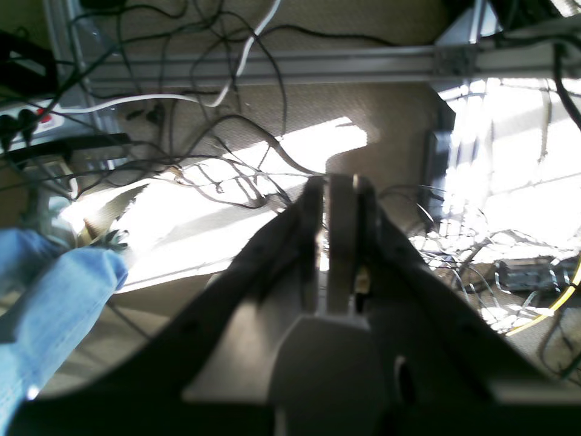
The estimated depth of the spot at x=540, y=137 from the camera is 67.4 centimeters.
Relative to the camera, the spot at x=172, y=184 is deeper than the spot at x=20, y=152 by 22.2 centimeters.
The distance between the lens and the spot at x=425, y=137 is 71.0 centimeters.
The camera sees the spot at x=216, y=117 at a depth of 79.7 centimeters.
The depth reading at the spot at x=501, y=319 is 84.2 centimeters.
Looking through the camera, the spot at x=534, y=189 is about 71.5 centimeters away.
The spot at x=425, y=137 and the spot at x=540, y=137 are 26.1 centimeters apart.
